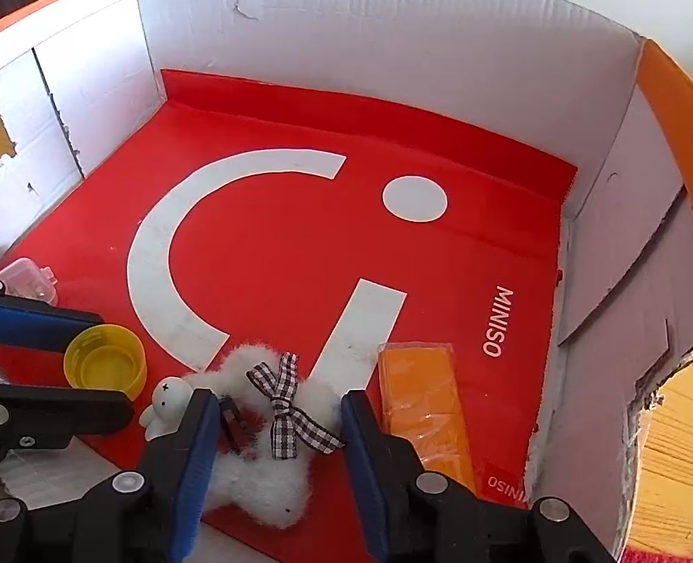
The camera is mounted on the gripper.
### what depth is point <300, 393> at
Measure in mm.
123

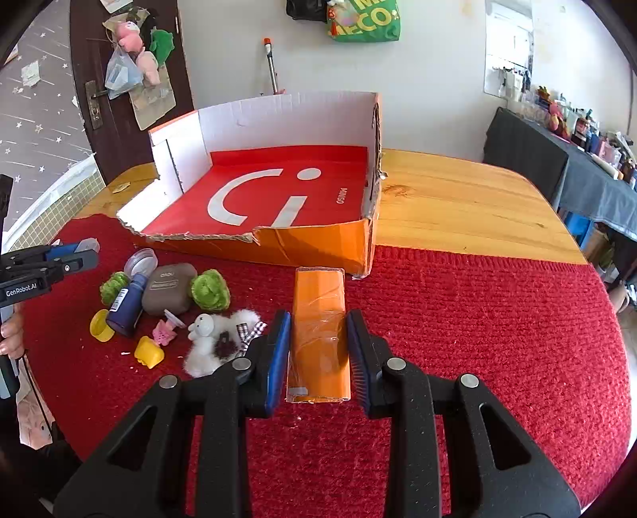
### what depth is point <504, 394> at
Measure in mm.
105

